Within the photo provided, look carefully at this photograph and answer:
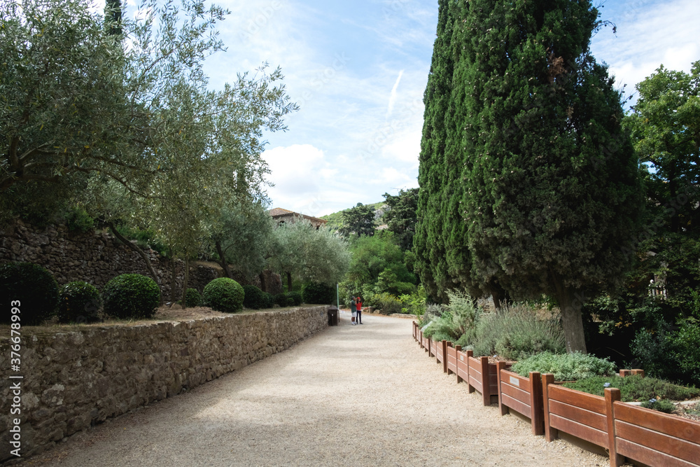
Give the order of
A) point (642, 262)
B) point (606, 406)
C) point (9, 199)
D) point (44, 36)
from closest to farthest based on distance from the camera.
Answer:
point (606, 406)
point (44, 36)
point (9, 199)
point (642, 262)

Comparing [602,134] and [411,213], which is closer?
[602,134]

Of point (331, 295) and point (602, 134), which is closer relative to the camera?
point (602, 134)

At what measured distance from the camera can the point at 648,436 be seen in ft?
10.3

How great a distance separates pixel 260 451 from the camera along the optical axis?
4375mm

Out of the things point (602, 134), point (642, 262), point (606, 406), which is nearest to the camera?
point (606, 406)

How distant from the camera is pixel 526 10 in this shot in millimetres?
7551

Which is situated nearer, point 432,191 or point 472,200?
point 472,200

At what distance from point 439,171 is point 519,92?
17.9 ft

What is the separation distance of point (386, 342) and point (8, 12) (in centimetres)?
1273

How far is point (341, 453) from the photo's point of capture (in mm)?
4297

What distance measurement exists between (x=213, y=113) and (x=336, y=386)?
4939 millimetres

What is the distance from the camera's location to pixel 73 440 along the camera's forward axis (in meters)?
4.70

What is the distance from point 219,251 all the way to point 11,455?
1198cm

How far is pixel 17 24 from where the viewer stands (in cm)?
432

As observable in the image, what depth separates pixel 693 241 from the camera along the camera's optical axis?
7676mm

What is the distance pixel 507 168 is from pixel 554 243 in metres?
1.42

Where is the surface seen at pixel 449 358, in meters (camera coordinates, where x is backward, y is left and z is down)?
(-8.37, -1.89, 2.40)

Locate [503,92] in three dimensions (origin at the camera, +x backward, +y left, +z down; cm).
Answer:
(-756, -265, -244)

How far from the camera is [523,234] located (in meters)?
6.98

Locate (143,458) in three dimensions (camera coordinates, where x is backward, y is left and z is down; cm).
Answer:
(-427, 202, 220)

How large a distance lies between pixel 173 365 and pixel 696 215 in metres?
9.89

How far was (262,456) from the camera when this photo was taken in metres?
4.25
